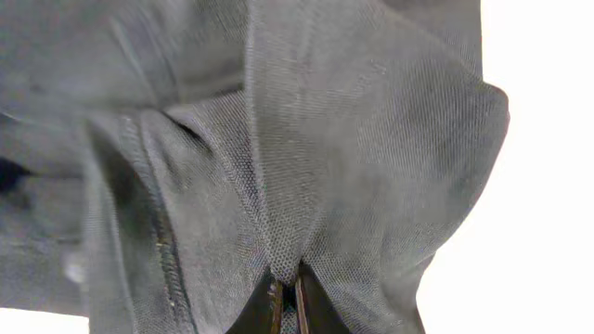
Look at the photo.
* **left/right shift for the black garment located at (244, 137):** Left: 2 centimetres.
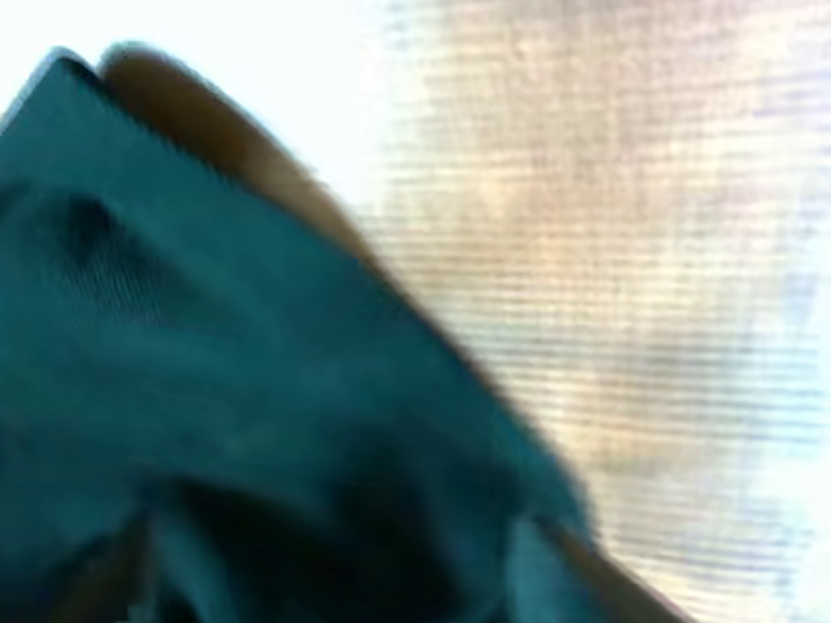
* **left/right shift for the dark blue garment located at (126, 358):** Left: 4 centimetres.
